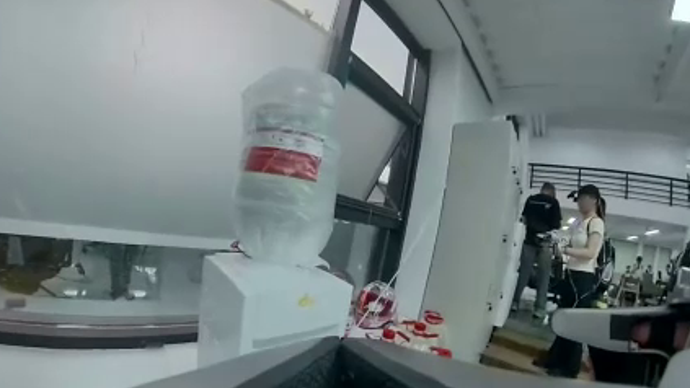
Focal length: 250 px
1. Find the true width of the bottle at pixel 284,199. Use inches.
8.3 in
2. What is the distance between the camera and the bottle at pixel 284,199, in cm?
49.9 cm
